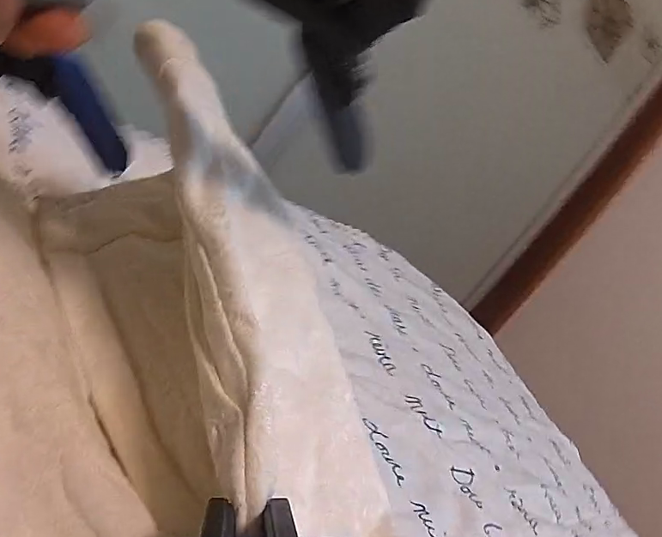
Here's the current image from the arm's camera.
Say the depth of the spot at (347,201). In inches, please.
46in.

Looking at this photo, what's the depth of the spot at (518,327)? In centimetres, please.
159cm.

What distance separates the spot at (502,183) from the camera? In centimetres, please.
137cm.

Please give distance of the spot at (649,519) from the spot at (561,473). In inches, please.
36in.

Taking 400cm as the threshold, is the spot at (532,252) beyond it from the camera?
No.

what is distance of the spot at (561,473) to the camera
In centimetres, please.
53cm.

